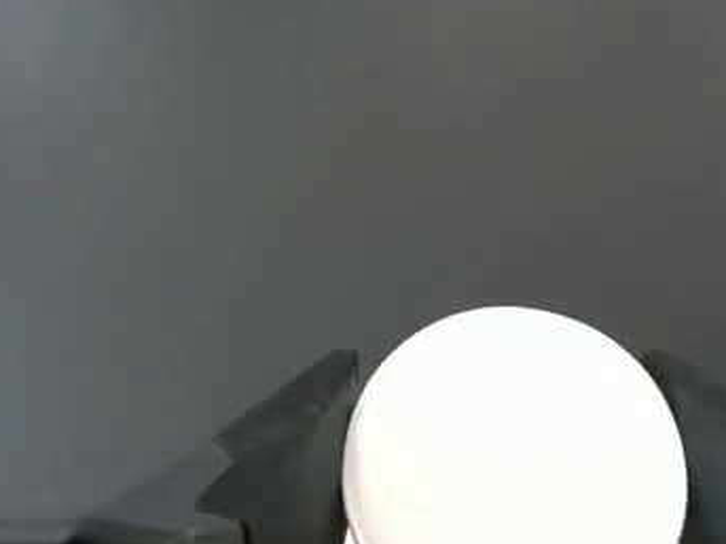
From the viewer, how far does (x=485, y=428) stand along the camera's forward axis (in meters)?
0.087

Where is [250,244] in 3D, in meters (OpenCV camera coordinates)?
(-0.036, -0.009, 0.228)

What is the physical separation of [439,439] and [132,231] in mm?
180

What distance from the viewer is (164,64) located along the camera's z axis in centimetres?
27.5

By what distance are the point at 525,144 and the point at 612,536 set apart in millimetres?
160

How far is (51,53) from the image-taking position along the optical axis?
29.4 cm

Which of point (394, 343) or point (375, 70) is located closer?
point (394, 343)

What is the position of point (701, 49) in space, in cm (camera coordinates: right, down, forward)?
(11.5, -7.5, 22.0)

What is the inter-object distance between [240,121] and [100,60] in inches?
2.95

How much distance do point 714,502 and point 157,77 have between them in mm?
251

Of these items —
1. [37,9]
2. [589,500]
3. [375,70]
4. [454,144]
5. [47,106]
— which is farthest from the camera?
[37,9]

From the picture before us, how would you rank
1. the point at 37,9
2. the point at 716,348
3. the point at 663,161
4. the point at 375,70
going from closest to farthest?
the point at 716,348
the point at 663,161
the point at 375,70
the point at 37,9

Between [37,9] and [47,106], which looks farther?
[37,9]

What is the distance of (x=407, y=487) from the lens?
0.279 feet

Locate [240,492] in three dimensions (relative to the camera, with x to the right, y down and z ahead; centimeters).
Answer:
(-1.1, 2.0, 6.5)

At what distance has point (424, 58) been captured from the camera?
246mm

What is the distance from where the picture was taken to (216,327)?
0.710 ft

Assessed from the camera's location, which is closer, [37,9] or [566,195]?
[566,195]

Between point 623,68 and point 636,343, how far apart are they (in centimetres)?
9.9

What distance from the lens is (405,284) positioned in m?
0.208

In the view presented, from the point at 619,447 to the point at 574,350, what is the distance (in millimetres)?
14

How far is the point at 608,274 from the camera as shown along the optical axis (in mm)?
193

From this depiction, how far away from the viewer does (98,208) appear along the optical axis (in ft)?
0.820
